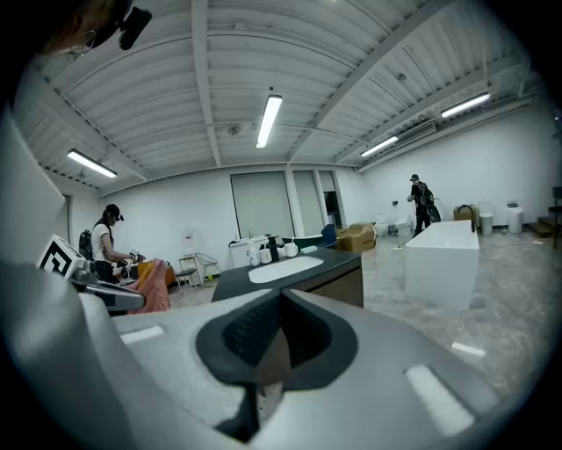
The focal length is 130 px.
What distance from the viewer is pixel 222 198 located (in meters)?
3.172

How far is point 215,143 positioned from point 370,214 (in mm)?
5503

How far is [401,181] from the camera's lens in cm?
329.9

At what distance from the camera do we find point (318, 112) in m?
2.030

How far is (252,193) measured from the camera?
11.617ft

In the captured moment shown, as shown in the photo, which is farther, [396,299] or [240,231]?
[240,231]

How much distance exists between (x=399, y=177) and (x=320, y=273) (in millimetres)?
4856

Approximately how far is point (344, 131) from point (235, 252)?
3.775 meters

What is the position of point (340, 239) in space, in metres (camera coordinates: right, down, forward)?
(1.339, 0.368, 2.926)

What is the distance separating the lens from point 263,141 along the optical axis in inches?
86.20

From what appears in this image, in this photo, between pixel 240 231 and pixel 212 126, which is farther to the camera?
pixel 240 231

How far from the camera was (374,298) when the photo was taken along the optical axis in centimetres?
121.0

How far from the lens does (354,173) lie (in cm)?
468.5

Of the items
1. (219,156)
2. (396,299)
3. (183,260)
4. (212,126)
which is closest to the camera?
(396,299)

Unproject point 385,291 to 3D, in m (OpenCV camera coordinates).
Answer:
(1.233, 0.816, 1.257)

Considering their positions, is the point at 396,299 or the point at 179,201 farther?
the point at 179,201

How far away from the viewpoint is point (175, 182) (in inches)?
108.61

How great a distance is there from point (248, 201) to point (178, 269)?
8.139 feet

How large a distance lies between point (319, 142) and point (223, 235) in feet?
11.171

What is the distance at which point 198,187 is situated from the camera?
9.734 ft

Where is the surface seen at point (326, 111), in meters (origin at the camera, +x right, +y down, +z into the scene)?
(0.756, -1.959, 1.831)

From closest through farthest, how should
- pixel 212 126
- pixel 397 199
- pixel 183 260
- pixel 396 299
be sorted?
pixel 396 299 → pixel 212 126 → pixel 183 260 → pixel 397 199

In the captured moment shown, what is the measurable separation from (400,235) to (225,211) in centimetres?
504.5
